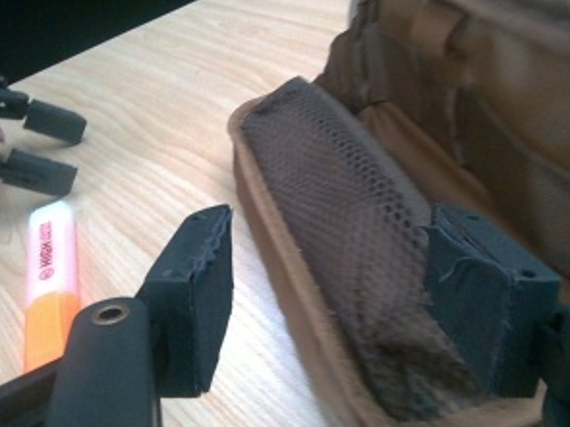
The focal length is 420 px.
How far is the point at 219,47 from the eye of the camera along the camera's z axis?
0.438 metres

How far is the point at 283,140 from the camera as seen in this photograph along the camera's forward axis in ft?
0.706

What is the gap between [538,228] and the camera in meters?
0.169

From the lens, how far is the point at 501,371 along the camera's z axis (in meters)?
0.074

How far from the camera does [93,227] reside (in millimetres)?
267

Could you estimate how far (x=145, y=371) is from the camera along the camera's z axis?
0.180 feet

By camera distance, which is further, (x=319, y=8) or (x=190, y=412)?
(x=319, y=8)

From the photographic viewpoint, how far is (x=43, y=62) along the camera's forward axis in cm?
52.3

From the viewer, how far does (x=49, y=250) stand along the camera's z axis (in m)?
0.237

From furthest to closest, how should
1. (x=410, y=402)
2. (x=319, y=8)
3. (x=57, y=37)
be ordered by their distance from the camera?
(x=57, y=37) → (x=319, y=8) → (x=410, y=402)

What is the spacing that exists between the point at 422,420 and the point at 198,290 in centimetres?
8.3

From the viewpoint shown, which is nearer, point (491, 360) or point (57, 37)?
point (491, 360)

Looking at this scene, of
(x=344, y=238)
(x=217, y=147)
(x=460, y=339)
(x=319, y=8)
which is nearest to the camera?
(x=460, y=339)

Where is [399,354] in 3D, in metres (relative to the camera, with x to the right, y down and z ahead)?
(0.035, 0.043, 0.127)

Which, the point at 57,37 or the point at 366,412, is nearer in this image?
the point at 366,412

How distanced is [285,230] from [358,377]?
0.070 m

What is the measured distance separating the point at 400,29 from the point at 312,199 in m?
0.106

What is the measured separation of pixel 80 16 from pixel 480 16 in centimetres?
53.6

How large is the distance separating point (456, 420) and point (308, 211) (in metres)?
0.096

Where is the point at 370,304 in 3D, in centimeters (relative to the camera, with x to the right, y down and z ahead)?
(2.8, 3.0, 13.8)

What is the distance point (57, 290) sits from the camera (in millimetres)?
215

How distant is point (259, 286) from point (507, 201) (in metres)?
0.123

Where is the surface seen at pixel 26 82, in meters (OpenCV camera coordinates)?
(-0.284, -0.145, 0.465)
